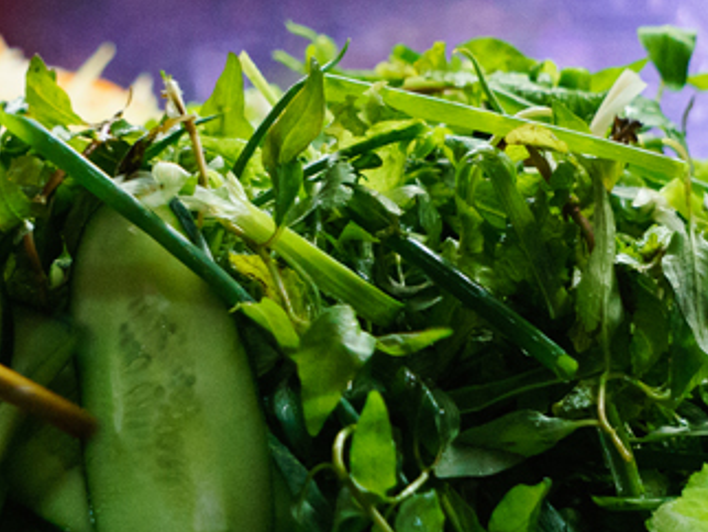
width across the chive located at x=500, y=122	0.2 inches
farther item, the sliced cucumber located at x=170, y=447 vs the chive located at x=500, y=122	The chive
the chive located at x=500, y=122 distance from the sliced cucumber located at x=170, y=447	4.3 inches
